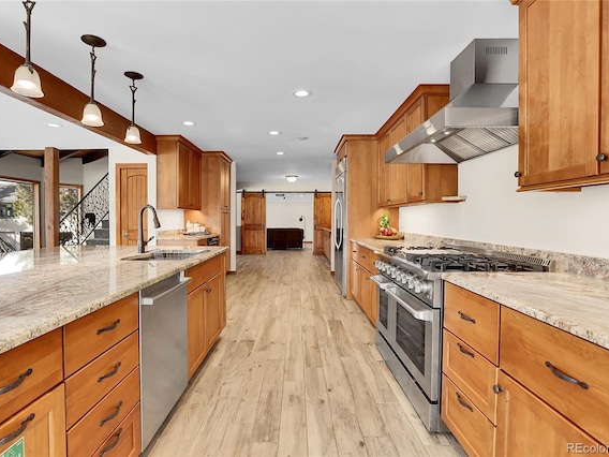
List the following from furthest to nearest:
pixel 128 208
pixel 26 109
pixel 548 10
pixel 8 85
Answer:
pixel 128 208, pixel 26 109, pixel 8 85, pixel 548 10

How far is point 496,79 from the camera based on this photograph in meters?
2.24

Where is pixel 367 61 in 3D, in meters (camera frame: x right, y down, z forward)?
(0.48, -1.29, 2.61)

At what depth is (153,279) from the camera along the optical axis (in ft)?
5.24

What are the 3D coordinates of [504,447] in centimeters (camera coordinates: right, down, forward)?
(76, 83, 130)

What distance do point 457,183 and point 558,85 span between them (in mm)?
1689

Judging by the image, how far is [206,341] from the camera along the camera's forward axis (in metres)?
2.64

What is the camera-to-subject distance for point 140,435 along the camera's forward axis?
1.55 m

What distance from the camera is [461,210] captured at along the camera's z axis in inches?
119

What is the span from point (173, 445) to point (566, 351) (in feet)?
5.89

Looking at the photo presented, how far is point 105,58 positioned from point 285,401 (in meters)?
2.81

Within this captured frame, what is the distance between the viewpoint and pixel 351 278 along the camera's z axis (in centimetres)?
477

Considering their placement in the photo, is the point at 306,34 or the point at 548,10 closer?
the point at 548,10

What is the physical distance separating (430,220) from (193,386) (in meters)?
2.79

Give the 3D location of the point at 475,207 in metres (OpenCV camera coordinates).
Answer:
(1.39, -0.17, 2.78)

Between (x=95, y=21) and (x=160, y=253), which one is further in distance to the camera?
(x=160, y=253)

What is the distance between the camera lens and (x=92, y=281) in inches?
58.5

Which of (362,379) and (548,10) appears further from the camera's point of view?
(362,379)

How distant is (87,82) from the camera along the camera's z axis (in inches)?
116

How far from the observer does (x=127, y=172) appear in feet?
18.2

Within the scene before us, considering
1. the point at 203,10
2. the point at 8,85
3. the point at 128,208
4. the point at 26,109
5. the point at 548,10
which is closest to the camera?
the point at 548,10

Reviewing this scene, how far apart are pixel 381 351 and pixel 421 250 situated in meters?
0.93

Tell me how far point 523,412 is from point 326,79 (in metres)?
2.68
